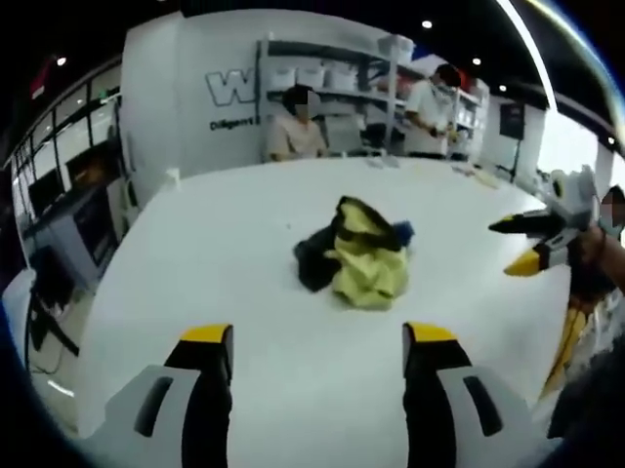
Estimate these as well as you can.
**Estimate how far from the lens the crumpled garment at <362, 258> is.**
Somewhere near 325 mm.

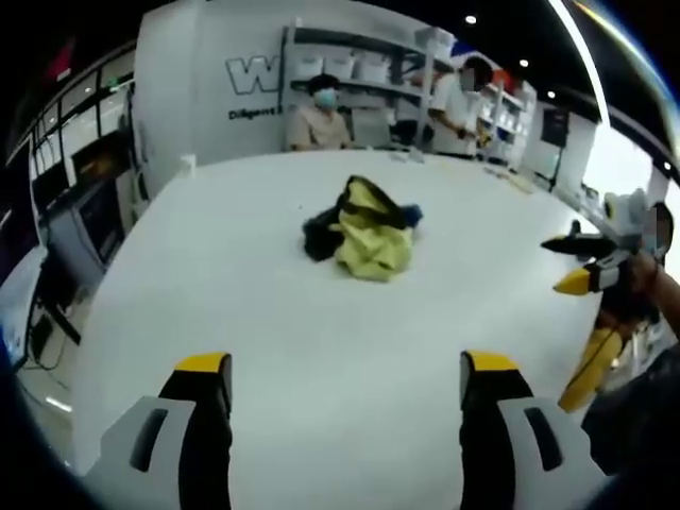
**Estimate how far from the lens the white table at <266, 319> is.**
Somewhere near 274 mm.

